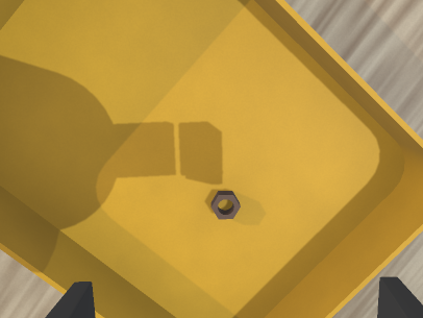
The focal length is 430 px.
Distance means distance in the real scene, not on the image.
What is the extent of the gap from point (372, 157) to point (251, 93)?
0.071 meters

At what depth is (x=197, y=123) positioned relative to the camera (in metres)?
0.211

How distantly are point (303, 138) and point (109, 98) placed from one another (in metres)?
0.098

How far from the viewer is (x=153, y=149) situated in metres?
0.214

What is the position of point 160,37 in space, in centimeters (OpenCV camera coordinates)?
(-2.4, -5.7, 20.0)

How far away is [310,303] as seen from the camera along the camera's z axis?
0.215 m

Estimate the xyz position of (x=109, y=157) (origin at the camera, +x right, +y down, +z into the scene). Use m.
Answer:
(-0.051, -0.001, 0.214)

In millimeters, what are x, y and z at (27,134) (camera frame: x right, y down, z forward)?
(-89, -12, 210)

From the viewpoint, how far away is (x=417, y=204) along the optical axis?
0.199 m

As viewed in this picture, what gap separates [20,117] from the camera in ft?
0.683

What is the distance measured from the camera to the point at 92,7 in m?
0.196

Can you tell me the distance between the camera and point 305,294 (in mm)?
223

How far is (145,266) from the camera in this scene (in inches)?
9.06

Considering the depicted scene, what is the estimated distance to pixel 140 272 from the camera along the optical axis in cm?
23.1

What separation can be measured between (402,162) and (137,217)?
13.9 centimetres

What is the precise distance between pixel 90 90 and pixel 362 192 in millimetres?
146
